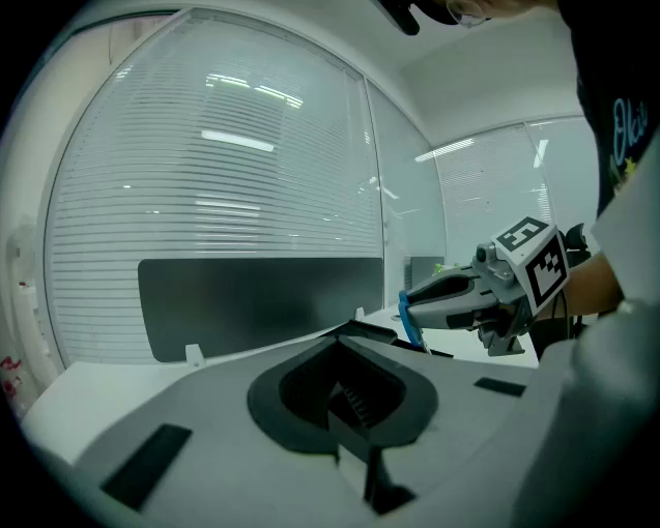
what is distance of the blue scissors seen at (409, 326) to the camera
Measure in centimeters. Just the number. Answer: 15.9
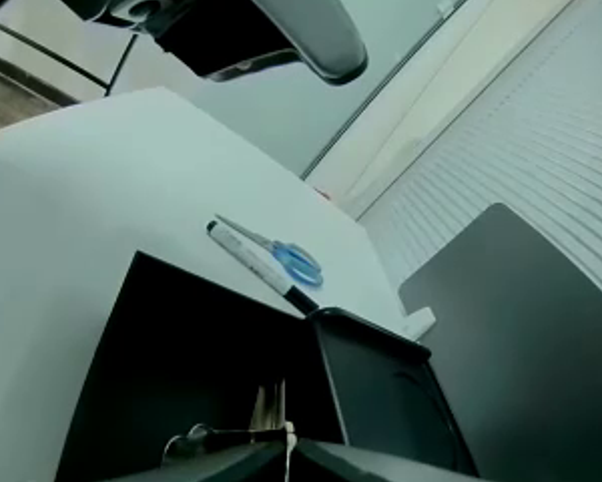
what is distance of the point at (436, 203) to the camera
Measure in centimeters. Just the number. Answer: 65.4
